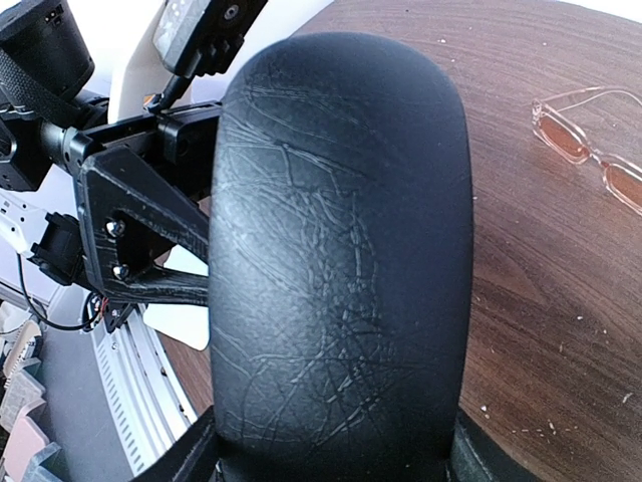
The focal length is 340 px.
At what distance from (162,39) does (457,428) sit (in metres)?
0.166

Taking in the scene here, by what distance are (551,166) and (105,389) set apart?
56.7 cm

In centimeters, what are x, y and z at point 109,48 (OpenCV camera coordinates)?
(-39.4, -34.6, 46.5)

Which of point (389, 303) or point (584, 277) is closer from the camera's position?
point (389, 303)

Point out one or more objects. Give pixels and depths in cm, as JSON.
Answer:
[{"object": "sunglasses", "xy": [562, 137], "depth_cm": 25.0}, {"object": "black case", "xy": [342, 232], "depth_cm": 6.4}]

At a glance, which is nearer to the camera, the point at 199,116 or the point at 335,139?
the point at 335,139

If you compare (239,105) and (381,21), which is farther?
(381,21)

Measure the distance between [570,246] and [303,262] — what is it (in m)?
0.237

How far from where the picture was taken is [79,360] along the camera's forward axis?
0.419 metres

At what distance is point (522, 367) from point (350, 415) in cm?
18.5

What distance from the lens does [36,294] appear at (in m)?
0.550

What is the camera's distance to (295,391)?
0.214 feet

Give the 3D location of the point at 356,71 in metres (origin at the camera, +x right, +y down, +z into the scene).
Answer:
(0.006, -0.035, 0.065)

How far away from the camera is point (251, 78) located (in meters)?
0.068

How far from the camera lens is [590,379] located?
0.163 metres

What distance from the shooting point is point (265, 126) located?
66 mm

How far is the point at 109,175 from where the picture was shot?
96mm

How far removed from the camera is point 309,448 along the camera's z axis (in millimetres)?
65
